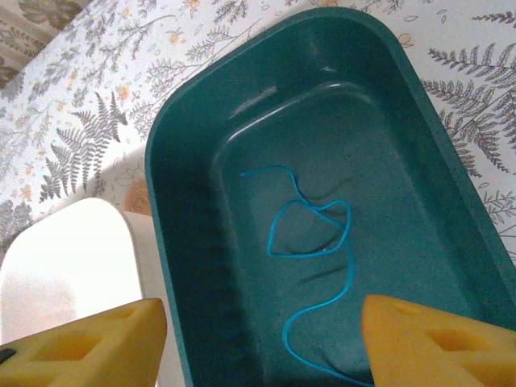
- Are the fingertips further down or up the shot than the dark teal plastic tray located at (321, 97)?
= down
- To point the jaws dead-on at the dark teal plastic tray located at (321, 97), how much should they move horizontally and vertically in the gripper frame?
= right 4.3 centimeters, up 3.9 centimeters
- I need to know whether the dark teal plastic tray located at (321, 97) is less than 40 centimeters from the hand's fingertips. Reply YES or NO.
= YES
